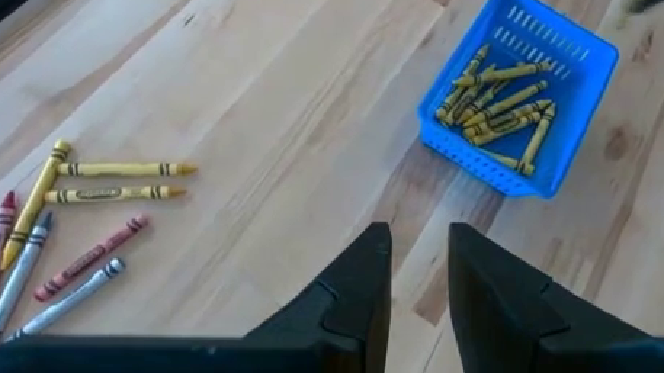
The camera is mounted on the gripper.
Operator: the spot at pixel (475,174) further than 20 centimeters from cam
Format: JSON
Robot: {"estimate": true}
Operator: depth of the spot at pixel (31,240)
Answer in cm. Roughly is fine. Format: JSON
Robot: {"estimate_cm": 33}
Operator: Checking: how far is the spot at pixel (45,54) from my camera right now, in cm? Roughly is fine. Format: JSON
Robot: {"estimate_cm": 38}
